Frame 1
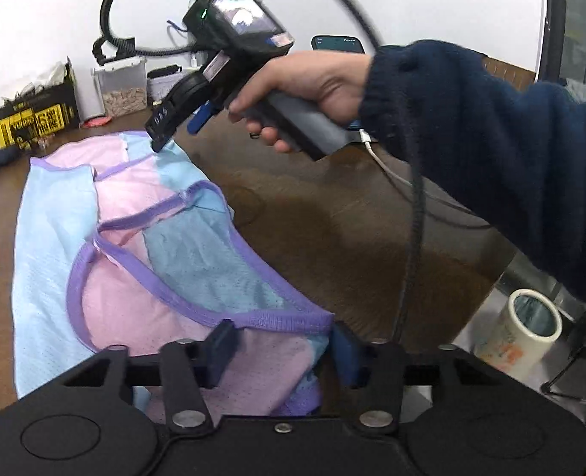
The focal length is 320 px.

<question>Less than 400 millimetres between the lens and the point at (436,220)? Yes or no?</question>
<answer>yes</answer>
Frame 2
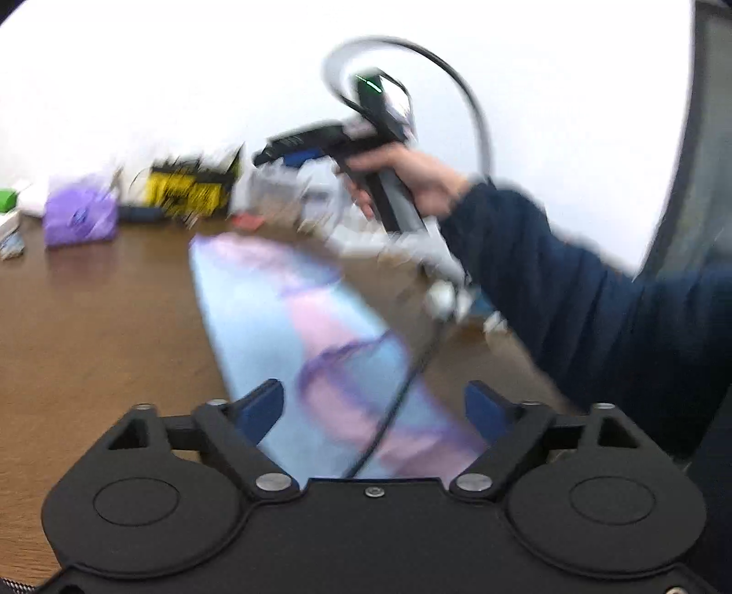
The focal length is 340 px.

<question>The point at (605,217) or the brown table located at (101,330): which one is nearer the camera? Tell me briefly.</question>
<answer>the brown table located at (101,330)</answer>
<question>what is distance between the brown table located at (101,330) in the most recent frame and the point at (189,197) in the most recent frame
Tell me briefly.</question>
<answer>Estimated: 478 millimetres.</answer>
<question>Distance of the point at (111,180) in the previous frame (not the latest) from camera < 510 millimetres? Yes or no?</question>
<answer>yes</answer>
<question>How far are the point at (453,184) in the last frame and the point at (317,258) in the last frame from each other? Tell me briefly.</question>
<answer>About 365 millimetres, straight-line.</answer>
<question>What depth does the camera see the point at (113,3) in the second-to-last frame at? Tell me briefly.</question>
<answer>That's 498 millimetres.</answer>
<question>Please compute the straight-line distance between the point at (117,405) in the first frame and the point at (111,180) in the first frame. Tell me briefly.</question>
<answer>Just about 329 millimetres.</answer>
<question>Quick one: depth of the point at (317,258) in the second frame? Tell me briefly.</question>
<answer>Roughly 642 millimetres.</answer>
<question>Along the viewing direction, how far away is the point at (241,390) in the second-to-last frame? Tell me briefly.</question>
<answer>Somewhere near 137 millimetres.</answer>
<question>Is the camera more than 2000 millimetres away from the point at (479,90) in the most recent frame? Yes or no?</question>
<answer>no</answer>
